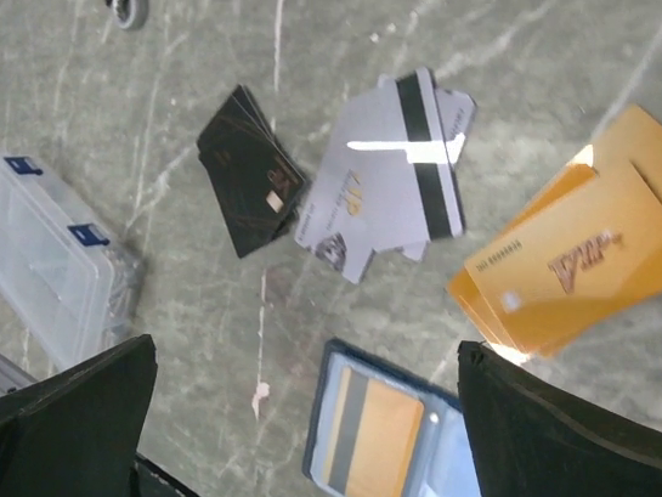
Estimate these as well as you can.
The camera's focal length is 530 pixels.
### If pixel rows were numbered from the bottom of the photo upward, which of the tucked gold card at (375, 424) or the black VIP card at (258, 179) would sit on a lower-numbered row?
The tucked gold card

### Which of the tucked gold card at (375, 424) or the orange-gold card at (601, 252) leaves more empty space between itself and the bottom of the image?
The orange-gold card

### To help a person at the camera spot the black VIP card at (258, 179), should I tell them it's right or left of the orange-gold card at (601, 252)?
Left

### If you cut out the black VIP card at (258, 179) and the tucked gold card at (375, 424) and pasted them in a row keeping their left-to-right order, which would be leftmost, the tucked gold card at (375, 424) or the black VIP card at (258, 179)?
The black VIP card

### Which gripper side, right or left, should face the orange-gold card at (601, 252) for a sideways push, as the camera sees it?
Right

